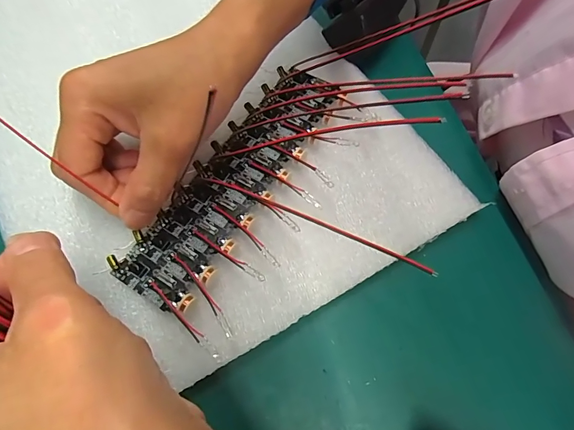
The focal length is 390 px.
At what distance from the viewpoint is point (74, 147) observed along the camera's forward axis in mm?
160

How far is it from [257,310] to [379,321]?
0.059m

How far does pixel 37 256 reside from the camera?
0.429ft

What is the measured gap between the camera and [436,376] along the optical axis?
0.584 ft

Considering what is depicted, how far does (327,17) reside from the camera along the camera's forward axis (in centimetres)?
24.6

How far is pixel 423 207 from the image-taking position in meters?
0.203

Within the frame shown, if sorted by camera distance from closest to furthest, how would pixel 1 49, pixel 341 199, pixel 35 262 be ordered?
pixel 35 262, pixel 341 199, pixel 1 49

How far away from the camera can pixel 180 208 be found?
0.651 feet

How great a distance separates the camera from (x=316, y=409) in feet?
0.565

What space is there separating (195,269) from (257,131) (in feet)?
0.277

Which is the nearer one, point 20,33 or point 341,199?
point 341,199

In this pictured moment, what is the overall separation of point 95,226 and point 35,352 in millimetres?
108

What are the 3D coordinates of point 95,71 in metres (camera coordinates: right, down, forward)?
(-0.077, -0.057, 0.156)

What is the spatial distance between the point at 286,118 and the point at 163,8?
0.132 meters

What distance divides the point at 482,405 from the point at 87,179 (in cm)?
20.0

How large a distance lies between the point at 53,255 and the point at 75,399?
60 millimetres

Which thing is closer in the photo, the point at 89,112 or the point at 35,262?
the point at 35,262

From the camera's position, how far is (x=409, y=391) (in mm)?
174

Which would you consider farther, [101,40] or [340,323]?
[101,40]

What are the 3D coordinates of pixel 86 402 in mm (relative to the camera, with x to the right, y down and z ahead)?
(-47, 44, 91)

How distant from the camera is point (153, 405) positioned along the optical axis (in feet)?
0.319

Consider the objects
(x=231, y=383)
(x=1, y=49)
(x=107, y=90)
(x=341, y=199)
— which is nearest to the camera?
(x=107, y=90)

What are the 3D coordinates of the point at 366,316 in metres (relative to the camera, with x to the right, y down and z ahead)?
(0.038, 0.049, 0.189)
